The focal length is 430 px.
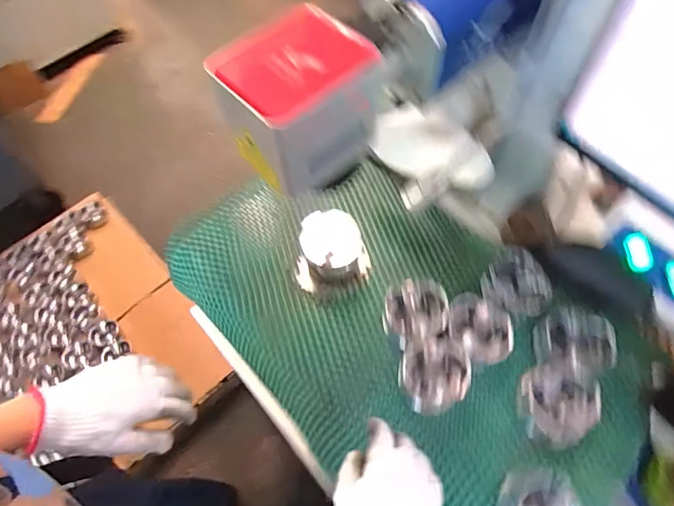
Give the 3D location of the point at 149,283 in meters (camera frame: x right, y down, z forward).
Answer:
(-0.614, 0.100, 1.407)

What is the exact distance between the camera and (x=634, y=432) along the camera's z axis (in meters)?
0.57

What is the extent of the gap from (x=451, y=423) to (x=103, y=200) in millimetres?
1413

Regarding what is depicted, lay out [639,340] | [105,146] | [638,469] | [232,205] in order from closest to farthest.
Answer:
[638,469], [639,340], [232,205], [105,146]

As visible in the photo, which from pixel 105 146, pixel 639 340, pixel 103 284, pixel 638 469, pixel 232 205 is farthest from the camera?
pixel 105 146

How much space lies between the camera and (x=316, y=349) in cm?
62.3

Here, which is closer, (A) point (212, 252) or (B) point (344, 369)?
(B) point (344, 369)

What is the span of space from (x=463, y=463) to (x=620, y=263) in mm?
387

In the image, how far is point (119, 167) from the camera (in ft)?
6.16

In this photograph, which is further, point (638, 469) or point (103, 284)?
point (103, 284)

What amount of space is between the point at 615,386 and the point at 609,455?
9.1 centimetres

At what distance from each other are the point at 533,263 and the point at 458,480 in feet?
1.03

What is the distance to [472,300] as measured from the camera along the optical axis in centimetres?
60.6

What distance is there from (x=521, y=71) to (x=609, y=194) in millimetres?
267

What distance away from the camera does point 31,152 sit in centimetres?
177.2

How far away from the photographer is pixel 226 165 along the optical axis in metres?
1.86

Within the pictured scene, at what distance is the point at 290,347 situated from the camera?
630 millimetres

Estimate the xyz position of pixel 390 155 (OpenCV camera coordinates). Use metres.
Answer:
(0.073, -0.134, 0.602)

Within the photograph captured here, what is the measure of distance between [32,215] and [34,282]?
0.32 m

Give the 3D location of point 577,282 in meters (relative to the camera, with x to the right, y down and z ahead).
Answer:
(0.355, 0.043, 0.649)

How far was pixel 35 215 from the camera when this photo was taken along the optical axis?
1.53 meters

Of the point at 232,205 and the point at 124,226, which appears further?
the point at 124,226

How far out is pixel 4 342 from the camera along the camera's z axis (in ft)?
4.21
